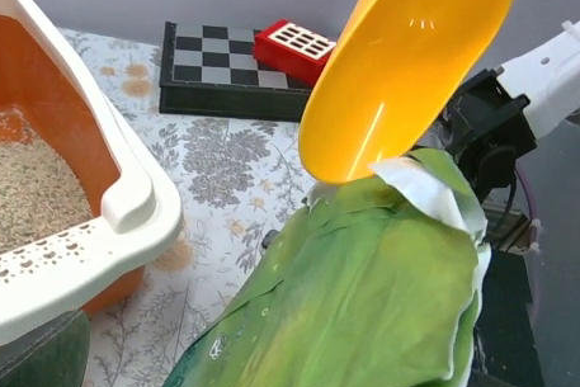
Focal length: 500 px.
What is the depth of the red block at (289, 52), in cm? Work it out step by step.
Real size ~ 6.6 cm
Endpoints: (281, 71), (301, 26)
Size in pixels = sqrt((301 - 281)**2 + (71 - 26)**2) = 49 px
Depth = focal length * real size / size in pixels = 500 * 6.6 / 49 = 67.3 cm
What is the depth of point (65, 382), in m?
0.131
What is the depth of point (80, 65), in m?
0.383
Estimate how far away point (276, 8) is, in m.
0.700
